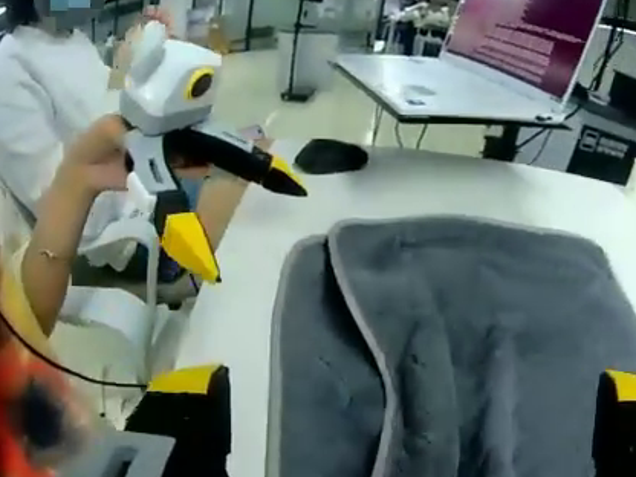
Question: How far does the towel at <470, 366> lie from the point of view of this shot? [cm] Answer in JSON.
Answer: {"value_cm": 20.0}

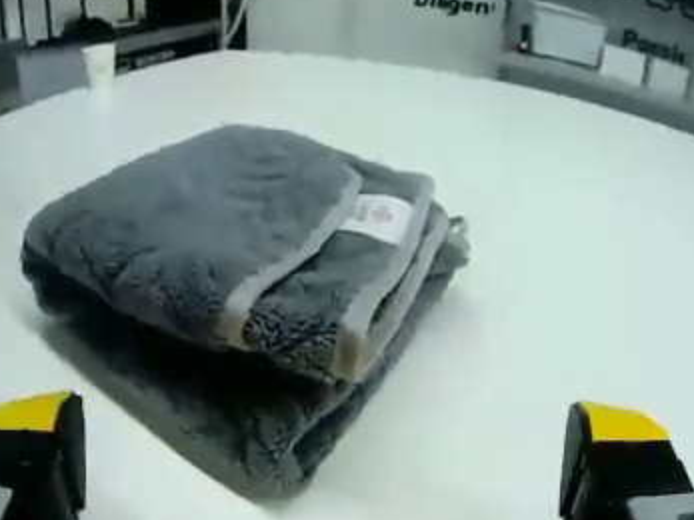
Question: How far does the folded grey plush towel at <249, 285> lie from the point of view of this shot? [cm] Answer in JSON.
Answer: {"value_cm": 13.2}

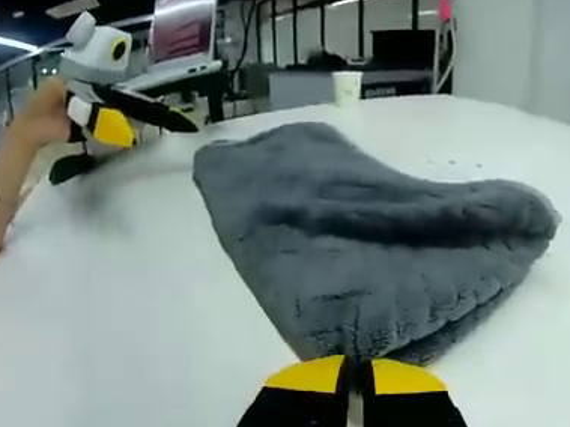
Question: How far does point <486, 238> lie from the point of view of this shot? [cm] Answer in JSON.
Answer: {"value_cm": 15.6}

